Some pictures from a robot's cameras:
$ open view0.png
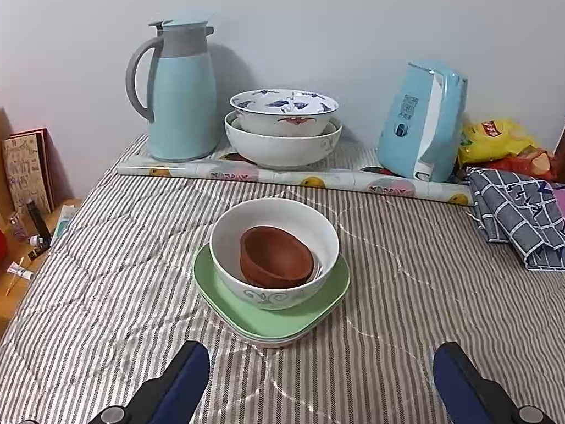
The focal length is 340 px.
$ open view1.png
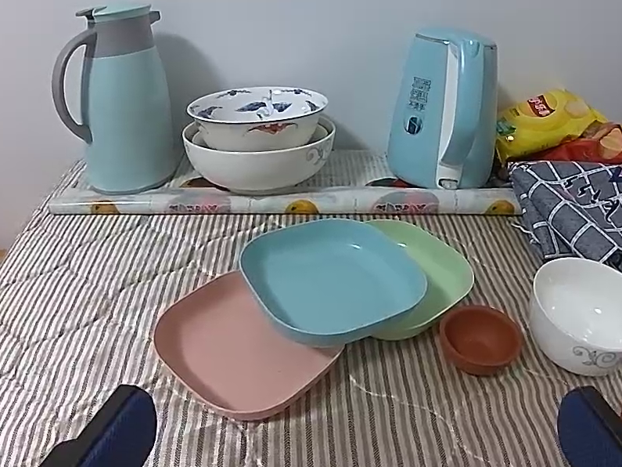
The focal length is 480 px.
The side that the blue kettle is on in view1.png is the right.
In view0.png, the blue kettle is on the left.
